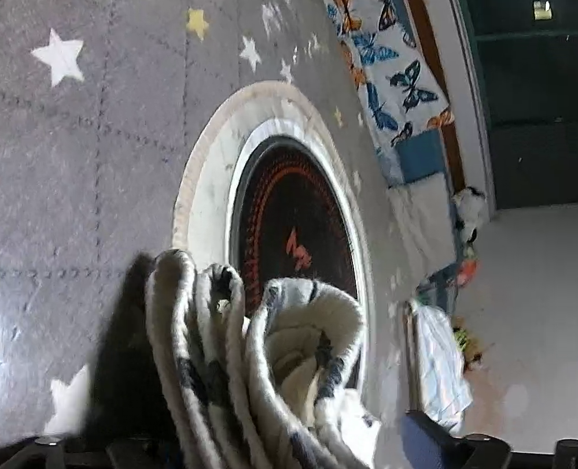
From the look of it, the surface at 475,367 is 2.0 m from the camera.
From the look of it, the surface at 464,275 is 2.4 m from the camera.
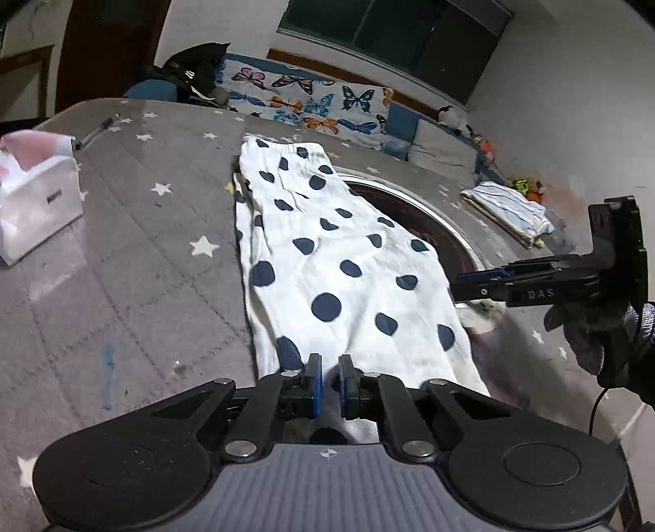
From the look of it, the surface at 84,366 is 0.1 m from the camera.
From the look of it, the surface at 258,93 is 1.4 m from the camera.
